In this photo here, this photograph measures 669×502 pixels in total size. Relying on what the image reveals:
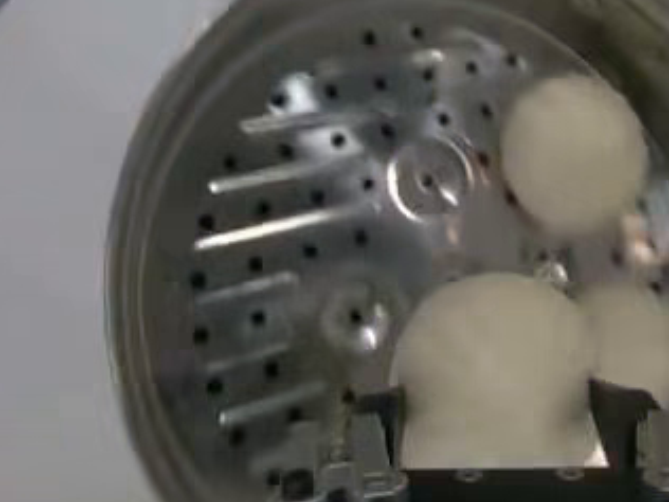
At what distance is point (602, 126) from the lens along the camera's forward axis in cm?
31.1

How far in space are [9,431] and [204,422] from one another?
0.602 ft

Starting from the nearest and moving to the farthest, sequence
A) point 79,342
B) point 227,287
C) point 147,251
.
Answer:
point 147,251
point 227,287
point 79,342

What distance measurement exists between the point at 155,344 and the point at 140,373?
3.2cm

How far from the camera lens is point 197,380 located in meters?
0.313

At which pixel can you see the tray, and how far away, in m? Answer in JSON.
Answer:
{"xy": [276, 267], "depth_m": 0.324}

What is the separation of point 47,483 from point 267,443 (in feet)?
0.616

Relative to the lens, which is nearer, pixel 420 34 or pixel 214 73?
pixel 214 73

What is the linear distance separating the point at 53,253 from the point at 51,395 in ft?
0.272

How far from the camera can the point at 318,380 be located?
32.4 cm

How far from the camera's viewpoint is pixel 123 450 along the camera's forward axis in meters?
0.449

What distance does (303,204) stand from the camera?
32.9cm

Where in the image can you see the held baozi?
(492,371)

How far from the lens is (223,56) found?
28.9cm

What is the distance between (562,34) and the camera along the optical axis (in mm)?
348

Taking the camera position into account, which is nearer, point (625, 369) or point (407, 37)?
point (625, 369)

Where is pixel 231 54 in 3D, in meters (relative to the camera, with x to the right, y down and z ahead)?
(-0.041, -0.081, 0.299)

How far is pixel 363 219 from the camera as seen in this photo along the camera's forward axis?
13.14 inches

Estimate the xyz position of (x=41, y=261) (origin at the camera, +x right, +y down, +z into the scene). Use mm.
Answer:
(-168, 6, 450)
